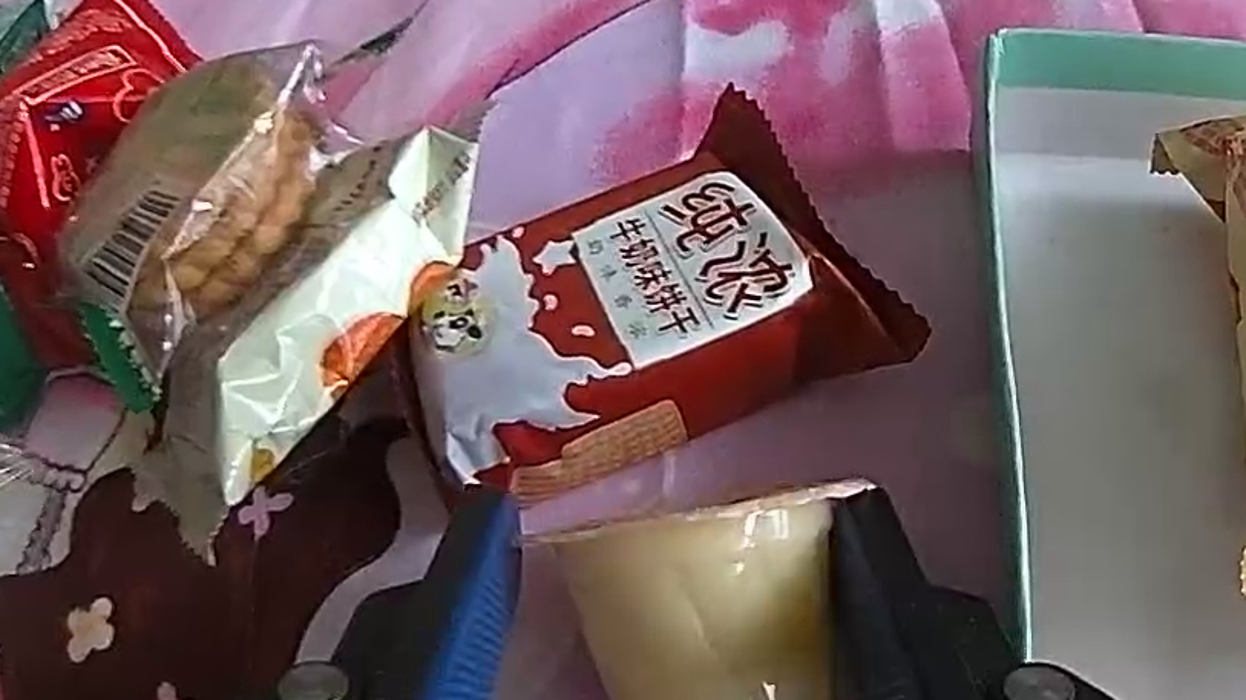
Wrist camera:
<question>If paint floods the photo upward from the bottom, does the white packet at (327, 345) stay clear of it longer than the bright red packet at (65, 117)?</question>
<answer>no</answer>
<question>After turning the image a quarter turn counterclockwise, would the dark red milk-biscuit packet at (647, 316) sit above or below the bright red packet at (65, 117)?</question>
<answer>above</answer>
<question>Scanning the photo from right to left, which object comes up first: the white packet at (327, 345) or the dark red milk-biscuit packet at (647, 316)?</question>
<answer>the dark red milk-biscuit packet</answer>
<question>With x counting up from the image's left edge, would assigning the bright red packet at (65, 117)'s x to the white packet at (327, 345) by mistake give an x that is too small or too large?</question>
<answer>too small</answer>
